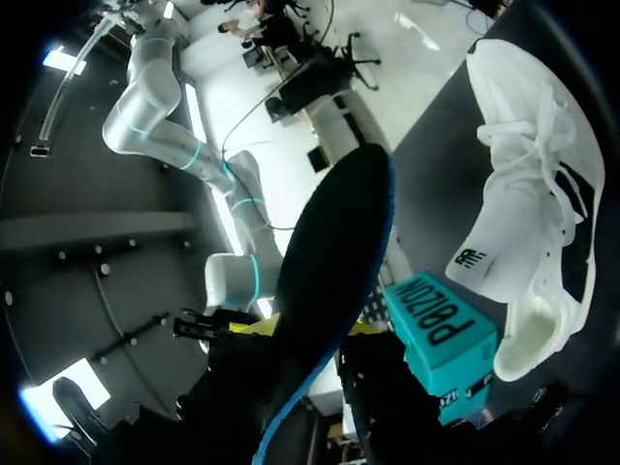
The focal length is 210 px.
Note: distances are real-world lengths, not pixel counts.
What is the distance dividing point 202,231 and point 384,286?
9.547ft

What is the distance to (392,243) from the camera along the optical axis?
2.99 metres

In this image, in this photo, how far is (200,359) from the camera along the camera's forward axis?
211.2 centimetres

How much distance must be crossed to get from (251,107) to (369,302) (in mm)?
3830

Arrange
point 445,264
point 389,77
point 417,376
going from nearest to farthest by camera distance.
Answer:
point 445,264, point 417,376, point 389,77

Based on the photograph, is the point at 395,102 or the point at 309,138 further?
the point at 309,138

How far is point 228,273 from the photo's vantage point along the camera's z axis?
33.1cm

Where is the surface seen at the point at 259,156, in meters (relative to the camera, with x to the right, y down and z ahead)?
(-0.845, -1.334, 3.107)

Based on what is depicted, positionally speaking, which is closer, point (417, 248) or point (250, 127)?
point (417, 248)

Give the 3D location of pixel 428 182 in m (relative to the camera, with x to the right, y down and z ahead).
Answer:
(0.247, -0.115, 0.367)

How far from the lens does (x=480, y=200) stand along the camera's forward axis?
0.22 meters

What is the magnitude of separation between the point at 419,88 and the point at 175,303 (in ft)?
11.39

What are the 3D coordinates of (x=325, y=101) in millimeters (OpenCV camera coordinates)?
(259, -2298, 2892)

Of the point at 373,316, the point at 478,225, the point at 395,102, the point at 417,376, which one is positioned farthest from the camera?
the point at 373,316

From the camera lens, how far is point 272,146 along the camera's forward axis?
305.7 centimetres

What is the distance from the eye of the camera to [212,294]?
0.33 meters

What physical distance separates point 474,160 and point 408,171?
10.05 inches

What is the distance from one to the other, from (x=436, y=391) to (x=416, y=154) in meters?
0.48

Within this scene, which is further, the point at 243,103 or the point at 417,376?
the point at 243,103

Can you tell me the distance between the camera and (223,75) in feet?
9.84

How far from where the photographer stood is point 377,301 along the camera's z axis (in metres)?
2.79

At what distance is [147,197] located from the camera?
7.550 ft

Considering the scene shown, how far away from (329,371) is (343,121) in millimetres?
4532
